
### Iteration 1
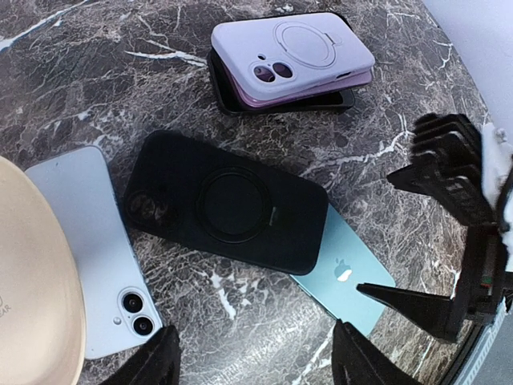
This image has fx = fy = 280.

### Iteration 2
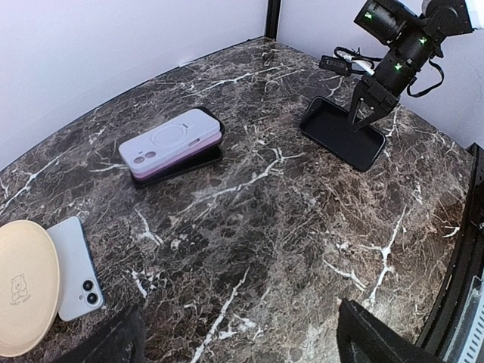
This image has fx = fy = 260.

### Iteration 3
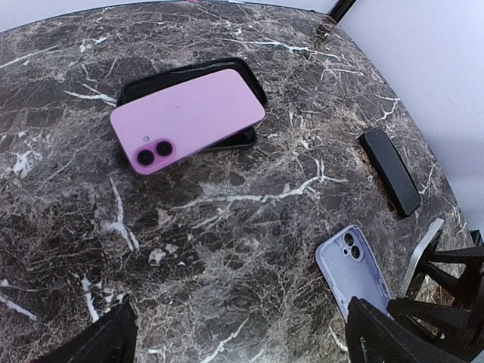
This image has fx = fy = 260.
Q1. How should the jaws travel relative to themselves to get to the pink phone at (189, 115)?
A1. Roughly 4.6 centimeters to the left, 4.9 centimeters up and 17.4 centimeters forward.

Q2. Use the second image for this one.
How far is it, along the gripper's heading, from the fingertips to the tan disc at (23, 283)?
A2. 11.5 centimeters ahead.

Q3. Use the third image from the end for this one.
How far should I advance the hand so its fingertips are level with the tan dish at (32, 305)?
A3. 3.3 centimeters ahead.

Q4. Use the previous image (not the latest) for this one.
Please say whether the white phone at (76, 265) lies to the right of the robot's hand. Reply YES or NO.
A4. NO

